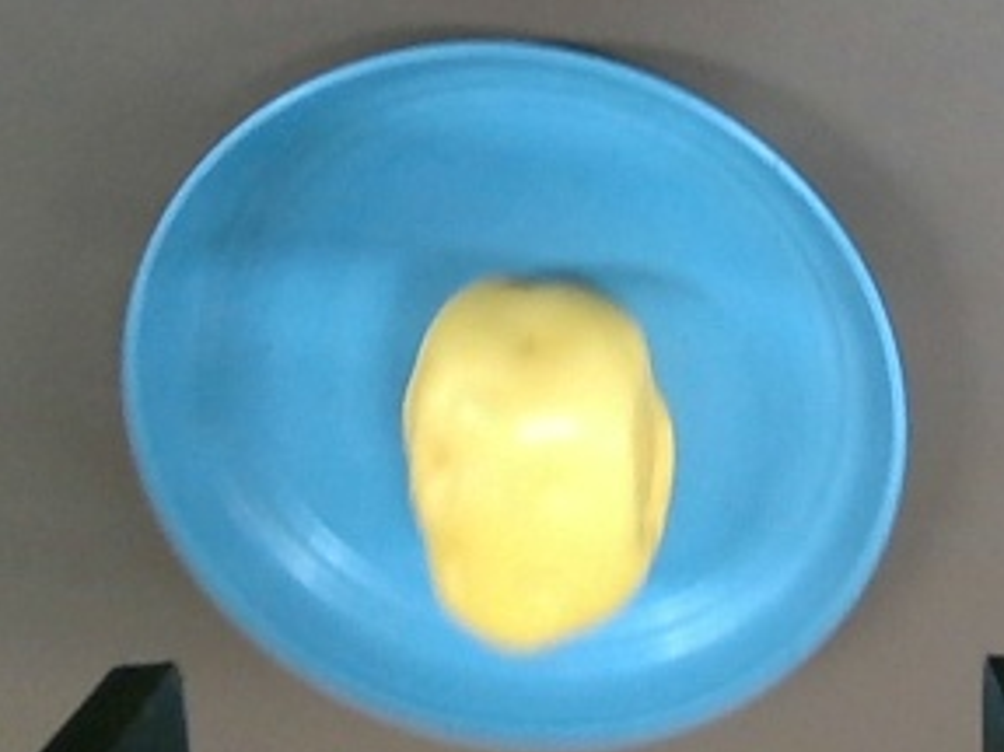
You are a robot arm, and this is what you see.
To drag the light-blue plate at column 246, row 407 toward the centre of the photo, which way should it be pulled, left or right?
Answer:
Right
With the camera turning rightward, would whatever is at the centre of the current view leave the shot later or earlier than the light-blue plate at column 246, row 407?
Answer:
Later
